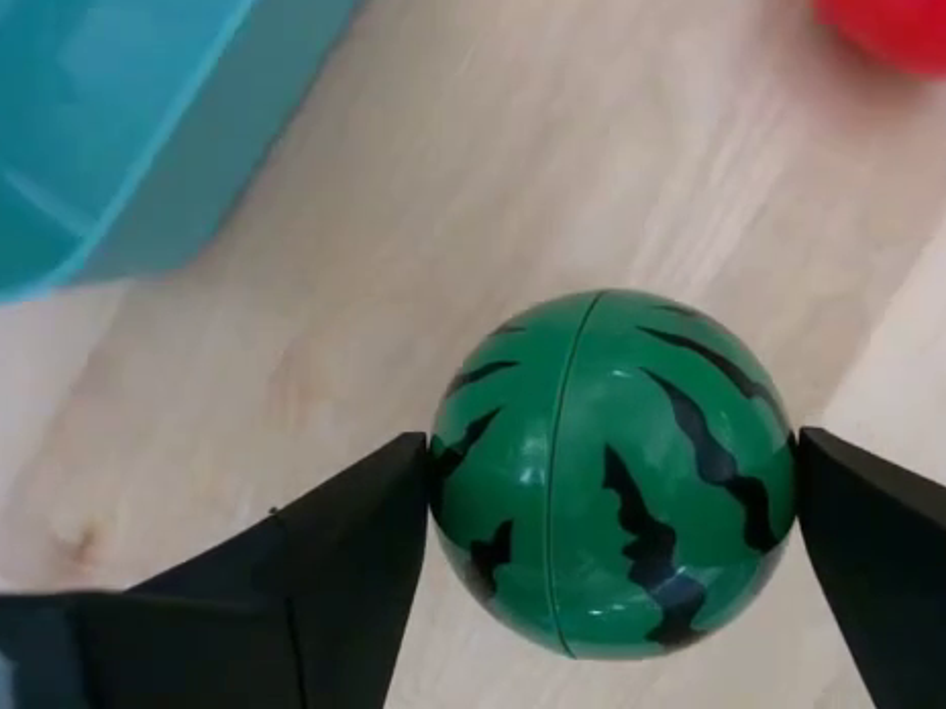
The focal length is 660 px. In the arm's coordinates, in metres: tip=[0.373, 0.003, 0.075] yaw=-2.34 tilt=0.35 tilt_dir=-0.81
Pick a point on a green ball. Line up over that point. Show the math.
Green ball: pixel (610, 465)
Where the gripper would land: (609, 459)
Gap right in the picture ≈ -0.003 m
Gap up in the picture ≈ 0.003 m
Picture right, in the arm's axes = (cos(yaw), sin(yaw)) = (cos(-2.34), sin(-2.34)) = (-0.696, -0.718)
Picture up, in the arm's axes = (-sin(yaw), cos(yaw)) = (0.718, -0.696)
Move = gap right × picture right + gap up × picture up = -0.003 × (-0.696, -0.718) + 0.003 × (0.718, -0.696) = (0.004, 0.000) m
Target = tip + move = (0.373, 0.003) + (0.004, 0.000) = (0.377, 0.003) m
Length of the move = √(0.004² + 0.000²) = 0.004 m
Lined up to begin with (within 0.02 m)? 0.004 < 0.02, so yes
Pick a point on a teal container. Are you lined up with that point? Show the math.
Teal container: pixel (98, 90)
Where the gripper would land: (609, 459)
Gap right in the picture ≈ -0.134 m
Gap up in the picture ≈ 0.088 m
Picture right, in the arm's axes = (cos(yaw), sin(yaw)) = (cos(-2.34), sin(-2.34)) = (-0.696, -0.718)
Picture up, in the arm's axes = (-sin(yaw), cos(yaw)) = (0.718, -0.696)
Move = gap right × picture right + gap up × picture up = -0.134 × (-0.696, -0.718) + 0.088 × (0.718, -0.696) = (0.156, 0.035) m
Target = tip + move = (0.373, 0.003) + (0.156, 0.035) = (0.529, 0.038) m
Length of the move = √(0.156² + 0.035²) = 0.160 m
Lined up (within 0.02 m)? 0.160 ≥ 0.02, so no
